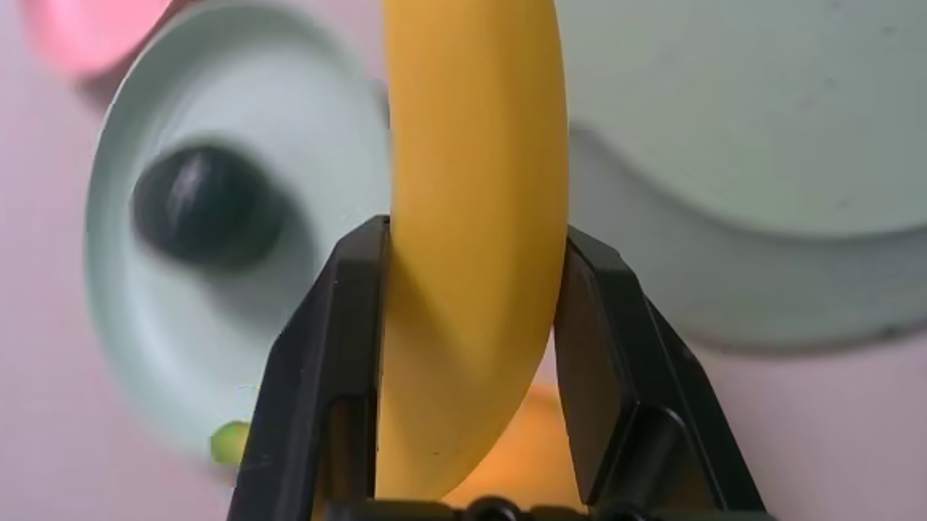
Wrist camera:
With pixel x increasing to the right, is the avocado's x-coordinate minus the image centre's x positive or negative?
negative
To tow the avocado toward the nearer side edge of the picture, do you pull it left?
yes
